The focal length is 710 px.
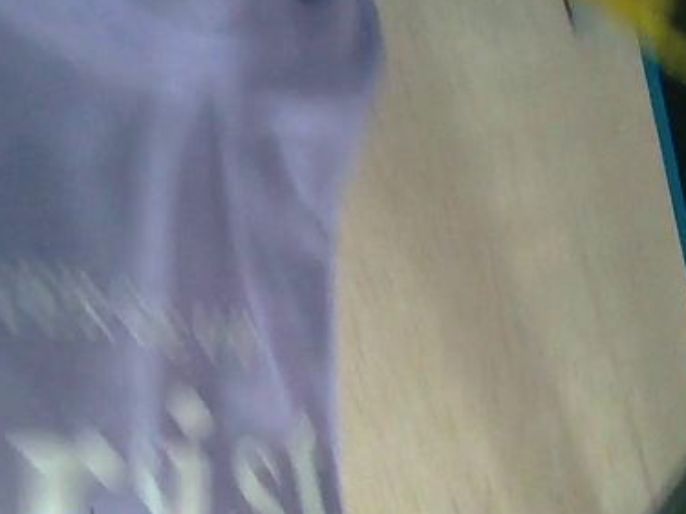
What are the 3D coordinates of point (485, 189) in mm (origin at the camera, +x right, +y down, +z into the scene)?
(77, -36, 385)

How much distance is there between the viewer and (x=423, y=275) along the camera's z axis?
1.083 ft

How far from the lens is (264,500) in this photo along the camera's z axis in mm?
226

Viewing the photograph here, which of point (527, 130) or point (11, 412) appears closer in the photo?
point (11, 412)

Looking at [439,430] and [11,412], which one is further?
[439,430]

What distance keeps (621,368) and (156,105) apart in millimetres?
380

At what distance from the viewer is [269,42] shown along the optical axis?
0.856 feet

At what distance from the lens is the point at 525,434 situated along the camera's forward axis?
1.231 feet

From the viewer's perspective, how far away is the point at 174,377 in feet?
0.674

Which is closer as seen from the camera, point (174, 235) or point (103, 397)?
point (103, 397)

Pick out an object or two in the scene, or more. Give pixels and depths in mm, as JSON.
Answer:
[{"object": "shirt", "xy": [46, 225], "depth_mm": 176}]

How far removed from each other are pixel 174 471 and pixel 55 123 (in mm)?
99

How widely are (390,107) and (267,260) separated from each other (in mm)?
116

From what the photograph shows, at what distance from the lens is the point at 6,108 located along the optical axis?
0.173 m

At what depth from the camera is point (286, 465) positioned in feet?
0.783

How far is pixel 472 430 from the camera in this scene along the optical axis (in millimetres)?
340

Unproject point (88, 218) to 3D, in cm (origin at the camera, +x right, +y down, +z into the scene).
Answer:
(-6.6, -1.0, 18.7)

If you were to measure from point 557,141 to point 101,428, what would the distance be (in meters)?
0.363
